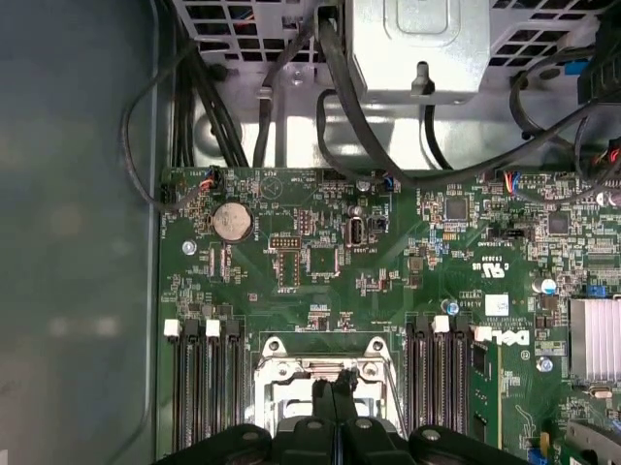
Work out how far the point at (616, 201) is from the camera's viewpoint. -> about 21.6cm
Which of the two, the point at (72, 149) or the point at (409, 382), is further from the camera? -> the point at (409, 382)
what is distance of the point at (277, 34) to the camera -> about 19.4cm
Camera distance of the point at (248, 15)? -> about 17.8cm
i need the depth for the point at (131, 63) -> about 18.0cm
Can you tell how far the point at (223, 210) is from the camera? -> about 20.6cm
